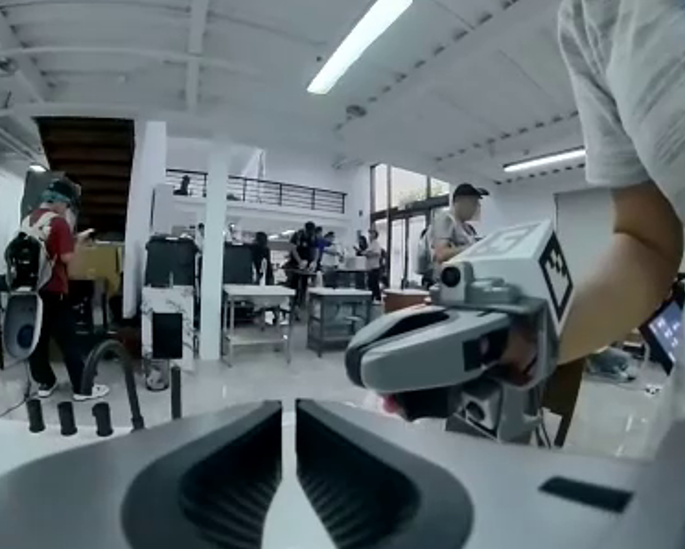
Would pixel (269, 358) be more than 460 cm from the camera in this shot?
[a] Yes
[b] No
[b]
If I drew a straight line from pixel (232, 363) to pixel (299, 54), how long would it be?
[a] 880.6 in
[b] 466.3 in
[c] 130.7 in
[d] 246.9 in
[c]
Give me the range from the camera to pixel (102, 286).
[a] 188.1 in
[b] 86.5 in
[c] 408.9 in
[b]
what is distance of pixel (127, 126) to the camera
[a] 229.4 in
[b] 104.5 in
[b]
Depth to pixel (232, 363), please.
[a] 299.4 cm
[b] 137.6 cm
[a]
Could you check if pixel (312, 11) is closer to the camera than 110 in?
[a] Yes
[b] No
[a]
